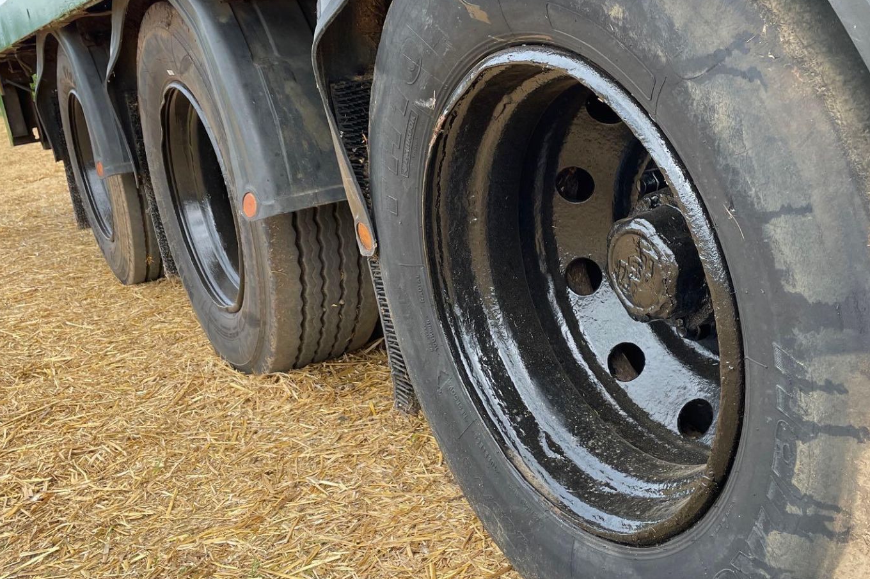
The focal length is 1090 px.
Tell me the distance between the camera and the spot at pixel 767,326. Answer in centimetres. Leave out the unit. 100
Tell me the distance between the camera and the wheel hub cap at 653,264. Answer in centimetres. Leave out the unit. 121
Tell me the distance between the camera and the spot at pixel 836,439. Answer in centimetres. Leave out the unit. 97
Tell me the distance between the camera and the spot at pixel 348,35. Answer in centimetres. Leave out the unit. 167
